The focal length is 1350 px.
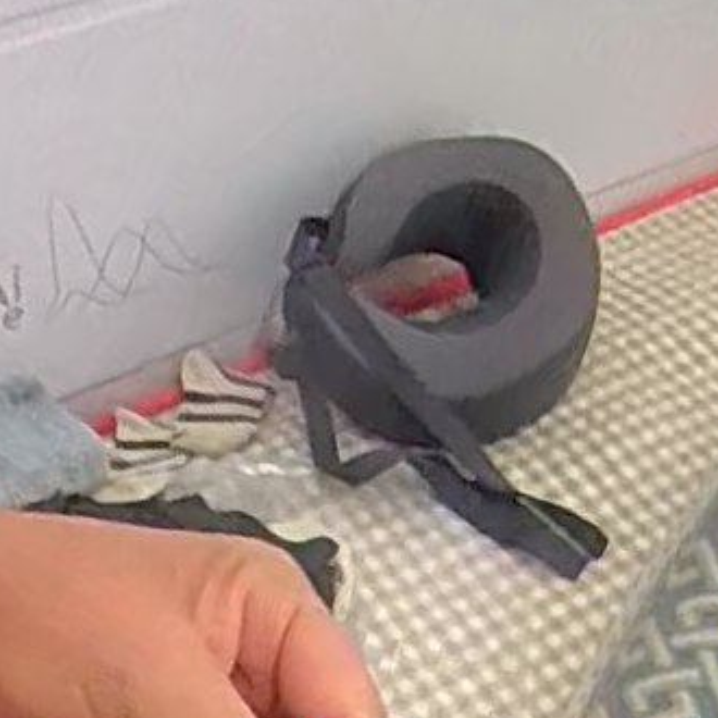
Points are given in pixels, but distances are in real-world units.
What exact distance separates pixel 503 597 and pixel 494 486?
0.083 m

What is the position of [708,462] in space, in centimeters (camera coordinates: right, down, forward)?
(26.6, 7.9, 101.4)

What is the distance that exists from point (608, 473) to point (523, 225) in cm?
20.4

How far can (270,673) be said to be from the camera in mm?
294

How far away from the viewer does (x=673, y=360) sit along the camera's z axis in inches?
43.80

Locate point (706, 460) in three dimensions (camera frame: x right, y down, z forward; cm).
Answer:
(26.4, 7.7, 101.5)

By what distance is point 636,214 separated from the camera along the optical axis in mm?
1282

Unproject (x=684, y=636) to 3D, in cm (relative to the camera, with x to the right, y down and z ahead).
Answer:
(20.4, 17.3, 82.4)

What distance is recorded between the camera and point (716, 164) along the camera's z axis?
1304 mm

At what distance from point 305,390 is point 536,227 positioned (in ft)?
0.717

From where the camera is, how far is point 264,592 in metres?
0.298

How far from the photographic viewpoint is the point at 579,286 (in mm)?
1044

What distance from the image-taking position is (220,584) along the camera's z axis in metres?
0.296

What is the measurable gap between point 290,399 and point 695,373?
0.338 meters

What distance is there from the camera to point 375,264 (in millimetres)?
1099

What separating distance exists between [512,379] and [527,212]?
0.487 ft

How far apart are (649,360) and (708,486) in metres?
0.148

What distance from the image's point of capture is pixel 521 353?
999 mm
